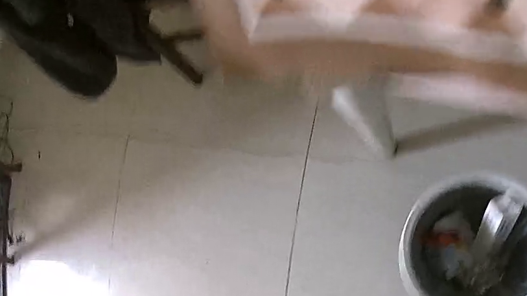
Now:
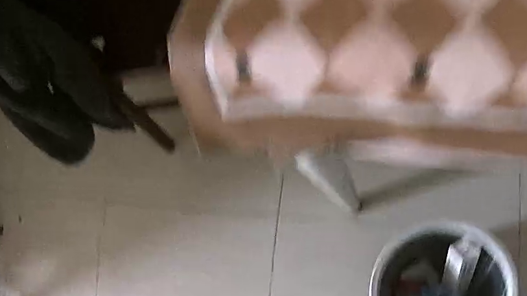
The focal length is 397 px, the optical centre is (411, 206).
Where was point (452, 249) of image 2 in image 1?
[493, 203]
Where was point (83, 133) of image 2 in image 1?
[106, 67]
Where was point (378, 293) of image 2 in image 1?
[409, 243]
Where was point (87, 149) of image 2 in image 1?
[109, 83]
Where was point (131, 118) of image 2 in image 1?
[157, 50]
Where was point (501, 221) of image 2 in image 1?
out of view
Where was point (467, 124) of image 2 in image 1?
out of view
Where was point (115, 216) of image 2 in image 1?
[137, 151]
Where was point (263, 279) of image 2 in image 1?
[288, 221]
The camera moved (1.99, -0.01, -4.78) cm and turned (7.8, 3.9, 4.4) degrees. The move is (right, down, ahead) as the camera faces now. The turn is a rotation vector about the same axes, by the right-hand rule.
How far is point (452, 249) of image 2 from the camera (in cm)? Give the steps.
Match in image 1: (493, 203)
Lens distortion: small
With the camera's turn undone = (493, 203) rotated by (-7.8, -3.9, -4.4) degrees = (467, 252)
Parallax in x = 467 - 452 = 15 px
Pixels from centre = 467 - 411 = 56 px
Depth = (focal length * move right - pixels from centre * move ahead) / parallax = (397 * 1.99 - 56 * (-4.78)) / 15 = (790.03 - (-267.68)) / 15 = 1057.71 / 15 = 70.5 cm
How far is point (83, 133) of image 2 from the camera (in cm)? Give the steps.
Match in image 1: (106, 67)
Lens distortion: too large to triangulate
Depth by eye ≈ 65.7 cm
